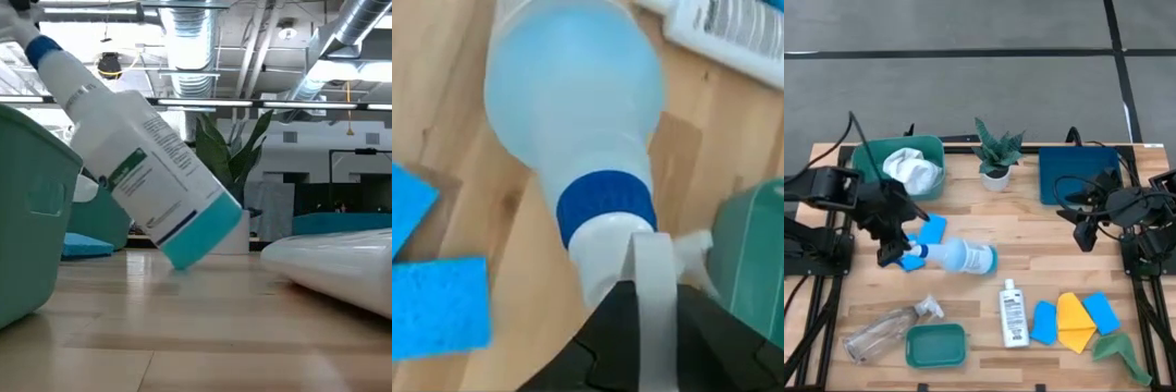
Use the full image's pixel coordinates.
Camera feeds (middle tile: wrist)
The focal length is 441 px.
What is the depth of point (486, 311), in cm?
30.4
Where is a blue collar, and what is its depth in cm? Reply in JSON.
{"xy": [601, 205], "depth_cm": 13.6}
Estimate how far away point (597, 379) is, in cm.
6.1
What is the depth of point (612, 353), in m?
0.069
